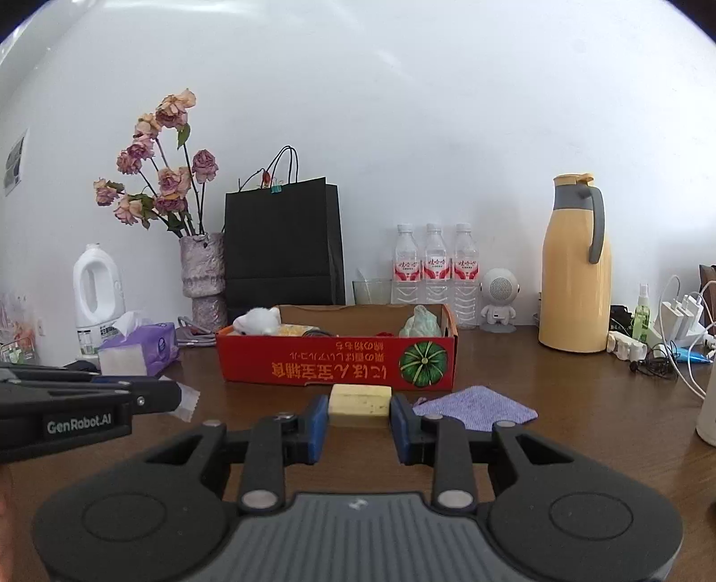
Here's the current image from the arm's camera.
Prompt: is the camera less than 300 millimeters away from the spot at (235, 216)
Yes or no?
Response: No.

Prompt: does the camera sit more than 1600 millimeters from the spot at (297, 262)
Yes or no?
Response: No.

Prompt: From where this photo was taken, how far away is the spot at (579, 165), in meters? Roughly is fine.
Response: Somewhere near 0.60 meters.

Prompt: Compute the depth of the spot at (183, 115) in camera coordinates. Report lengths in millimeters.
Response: Estimated at 479 millimeters.

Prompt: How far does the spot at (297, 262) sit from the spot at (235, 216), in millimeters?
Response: Somewhere around 184 millimeters.

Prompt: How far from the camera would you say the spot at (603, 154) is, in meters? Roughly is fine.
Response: Somewhere near 0.57 meters.

